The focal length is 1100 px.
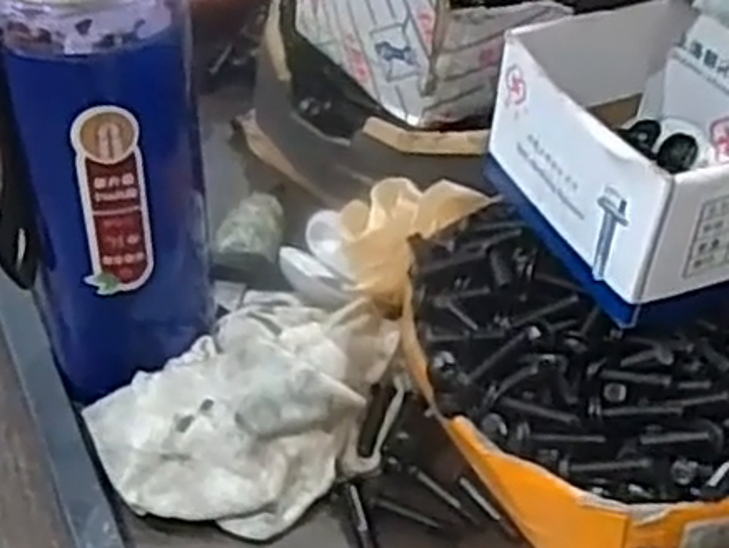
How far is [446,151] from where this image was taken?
21.21 inches

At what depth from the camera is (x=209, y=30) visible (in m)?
0.75

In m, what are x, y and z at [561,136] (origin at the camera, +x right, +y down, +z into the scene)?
(0.075, -0.053, 0.434)

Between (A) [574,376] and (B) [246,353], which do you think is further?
(B) [246,353]

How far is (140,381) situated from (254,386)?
5.0 centimetres

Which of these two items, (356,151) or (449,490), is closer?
(449,490)

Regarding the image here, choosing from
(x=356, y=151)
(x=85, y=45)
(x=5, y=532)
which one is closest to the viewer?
(x=85, y=45)

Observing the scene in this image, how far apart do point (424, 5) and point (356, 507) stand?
0.24 m

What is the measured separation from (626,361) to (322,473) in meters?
0.14

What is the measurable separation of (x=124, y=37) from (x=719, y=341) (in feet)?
0.83

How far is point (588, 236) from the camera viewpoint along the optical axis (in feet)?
1.42

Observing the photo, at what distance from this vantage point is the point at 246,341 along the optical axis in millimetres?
486

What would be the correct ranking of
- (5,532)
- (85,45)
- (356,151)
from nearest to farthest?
(85,45) < (5,532) < (356,151)

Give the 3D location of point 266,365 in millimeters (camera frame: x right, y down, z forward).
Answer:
(-43, 40, 479)

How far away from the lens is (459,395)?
0.43m

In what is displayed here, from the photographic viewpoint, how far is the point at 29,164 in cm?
43.3

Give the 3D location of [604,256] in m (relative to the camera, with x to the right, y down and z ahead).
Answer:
(0.091, -0.006, 0.427)

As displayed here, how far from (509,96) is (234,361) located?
164 mm

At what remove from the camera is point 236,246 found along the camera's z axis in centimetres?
57.7

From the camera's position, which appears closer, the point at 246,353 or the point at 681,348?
the point at 681,348

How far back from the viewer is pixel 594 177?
1.374 ft

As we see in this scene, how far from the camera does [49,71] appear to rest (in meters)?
0.41

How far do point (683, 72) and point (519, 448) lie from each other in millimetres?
191
